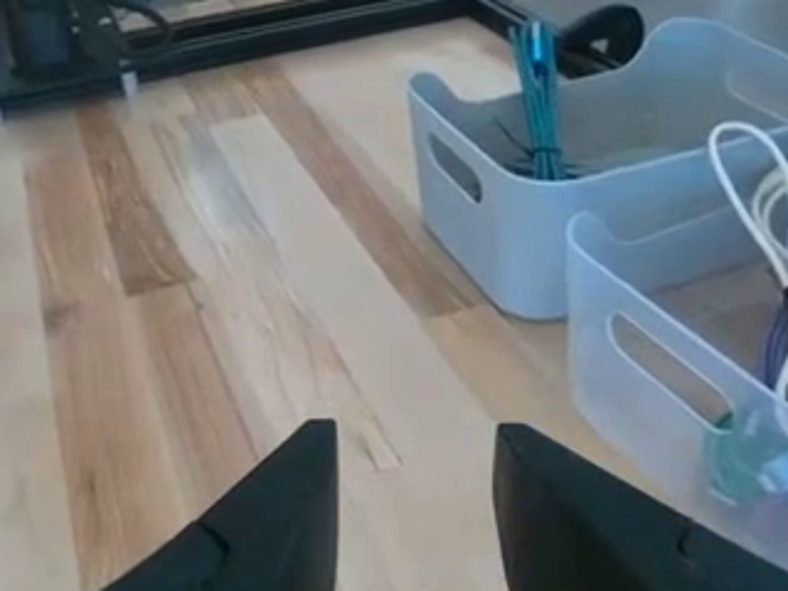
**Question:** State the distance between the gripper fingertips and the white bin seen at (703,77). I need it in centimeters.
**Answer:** roughly 43.1 cm

